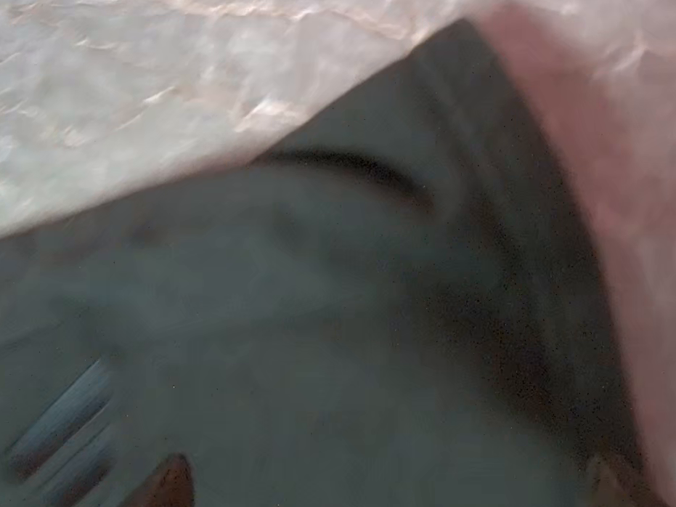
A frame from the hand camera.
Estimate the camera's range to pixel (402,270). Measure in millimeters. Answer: 142 mm.
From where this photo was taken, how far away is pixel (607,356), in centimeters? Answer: 13 cm.
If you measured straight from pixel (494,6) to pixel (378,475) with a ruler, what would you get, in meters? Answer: 0.14 m.
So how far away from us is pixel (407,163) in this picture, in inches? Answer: 6 in.
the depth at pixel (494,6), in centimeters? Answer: 16 cm.
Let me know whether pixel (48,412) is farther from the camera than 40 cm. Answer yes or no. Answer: No.
